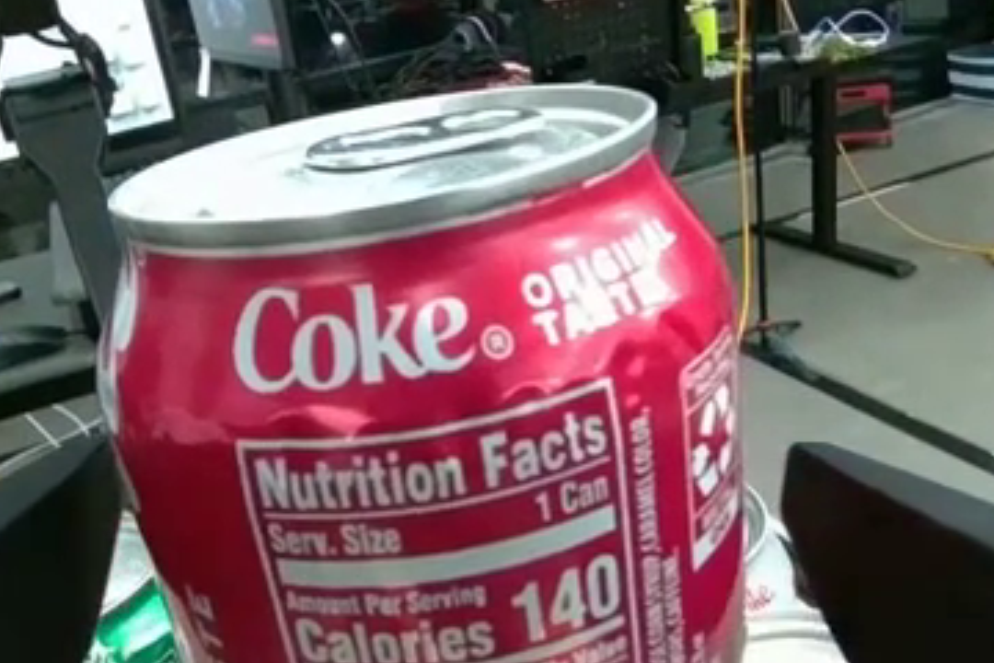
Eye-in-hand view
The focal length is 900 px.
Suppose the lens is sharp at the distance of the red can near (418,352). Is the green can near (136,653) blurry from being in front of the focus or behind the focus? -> Behind the focus.
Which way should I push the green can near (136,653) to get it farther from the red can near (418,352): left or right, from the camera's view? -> Left.
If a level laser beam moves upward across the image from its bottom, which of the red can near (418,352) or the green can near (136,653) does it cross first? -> The green can.
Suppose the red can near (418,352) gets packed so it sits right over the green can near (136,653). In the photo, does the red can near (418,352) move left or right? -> Left.
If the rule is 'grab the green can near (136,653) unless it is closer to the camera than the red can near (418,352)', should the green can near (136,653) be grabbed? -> Yes.
